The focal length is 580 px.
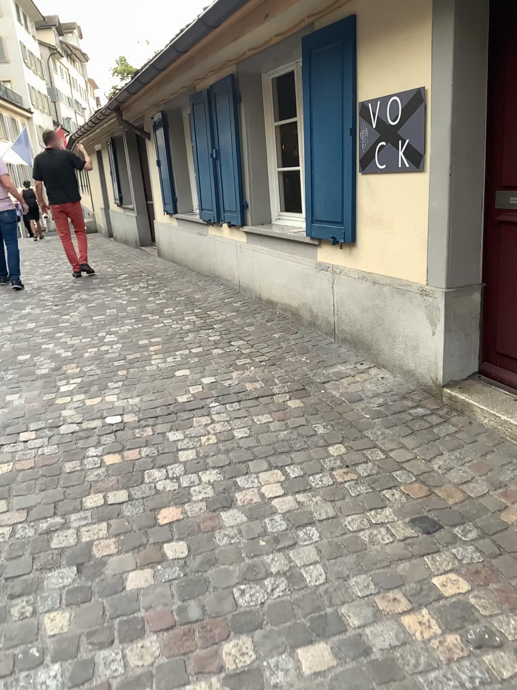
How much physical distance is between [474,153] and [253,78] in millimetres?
2516

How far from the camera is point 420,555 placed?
6.47 feet

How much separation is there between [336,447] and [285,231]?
2223 millimetres

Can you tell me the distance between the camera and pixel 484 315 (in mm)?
2953

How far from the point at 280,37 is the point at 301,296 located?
179 centimetres

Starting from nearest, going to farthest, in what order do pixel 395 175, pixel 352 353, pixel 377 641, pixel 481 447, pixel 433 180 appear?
1. pixel 377 641
2. pixel 481 447
3. pixel 433 180
4. pixel 395 175
5. pixel 352 353

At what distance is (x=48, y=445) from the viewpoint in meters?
2.83

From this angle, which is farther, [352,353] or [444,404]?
[352,353]

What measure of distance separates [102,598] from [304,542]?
2.33 ft

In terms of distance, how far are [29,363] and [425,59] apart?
10.2ft

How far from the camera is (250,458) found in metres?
2.62

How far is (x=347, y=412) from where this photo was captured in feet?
9.73

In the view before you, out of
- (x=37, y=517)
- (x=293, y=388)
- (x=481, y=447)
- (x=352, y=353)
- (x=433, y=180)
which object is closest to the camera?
(x=37, y=517)

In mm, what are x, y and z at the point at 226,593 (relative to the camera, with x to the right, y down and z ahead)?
(-108, 808, 1860)

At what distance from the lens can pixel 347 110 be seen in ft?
11.0

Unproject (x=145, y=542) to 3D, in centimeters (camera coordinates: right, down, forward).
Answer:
(-42, 73, 212)

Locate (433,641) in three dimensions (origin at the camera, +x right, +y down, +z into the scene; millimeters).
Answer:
(497, 852, 1642)

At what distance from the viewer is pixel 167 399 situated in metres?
3.26

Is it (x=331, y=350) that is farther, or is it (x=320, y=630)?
(x=331, y=350)

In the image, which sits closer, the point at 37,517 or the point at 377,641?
the point at 377,641

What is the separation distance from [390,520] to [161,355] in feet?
7.31

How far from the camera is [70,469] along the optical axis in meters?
2.60

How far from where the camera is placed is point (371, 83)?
311 cm
